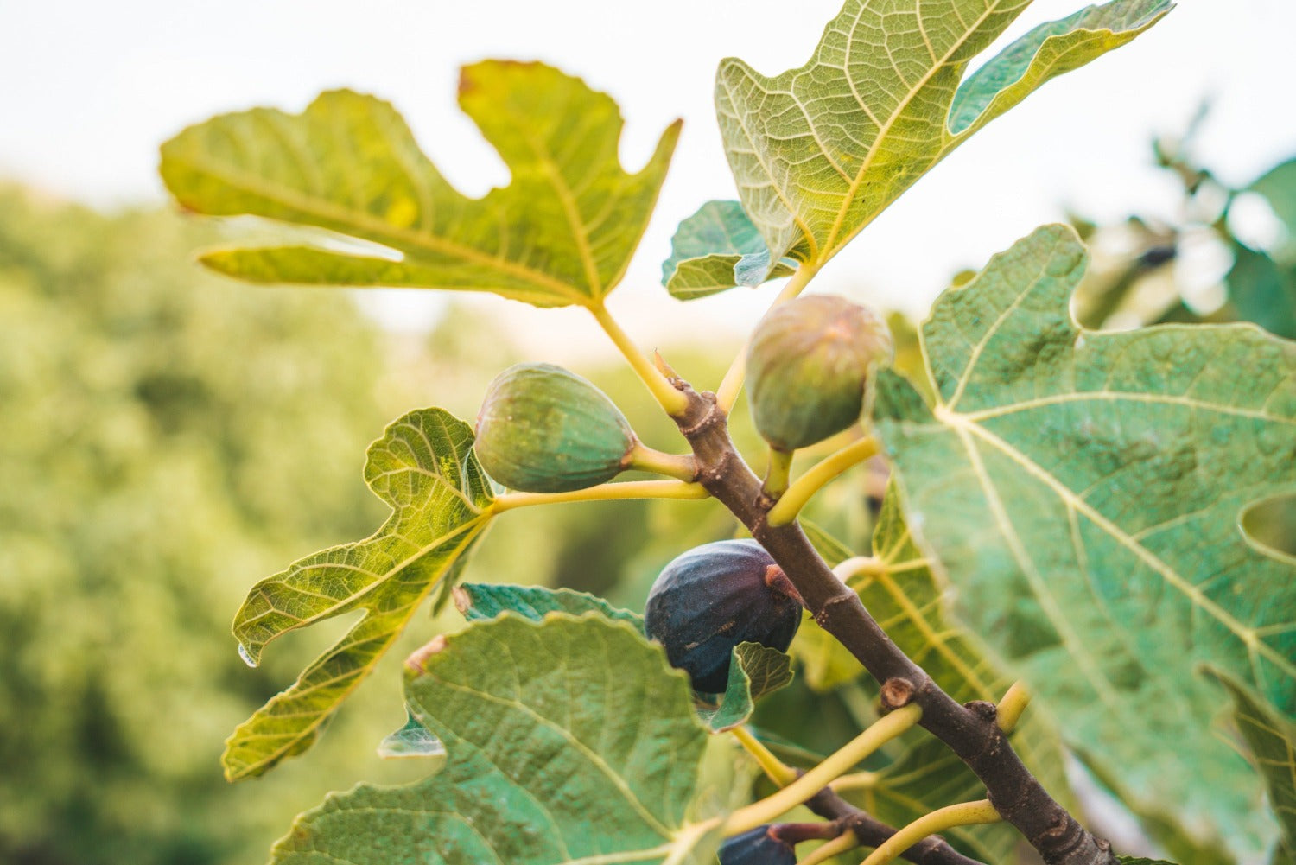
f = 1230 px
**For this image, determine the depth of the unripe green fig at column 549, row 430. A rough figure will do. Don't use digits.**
Thirty-five centimetres

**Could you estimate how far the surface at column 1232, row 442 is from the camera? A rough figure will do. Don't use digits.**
Thirty-one centimetres

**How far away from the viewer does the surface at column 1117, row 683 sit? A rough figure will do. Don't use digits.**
Twenty-seven centimetres

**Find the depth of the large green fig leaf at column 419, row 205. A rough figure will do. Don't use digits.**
Thirty centimetres

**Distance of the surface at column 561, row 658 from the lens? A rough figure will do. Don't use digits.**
Thirty-three centimetres

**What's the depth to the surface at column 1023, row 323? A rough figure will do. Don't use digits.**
Thirty-four centimetres

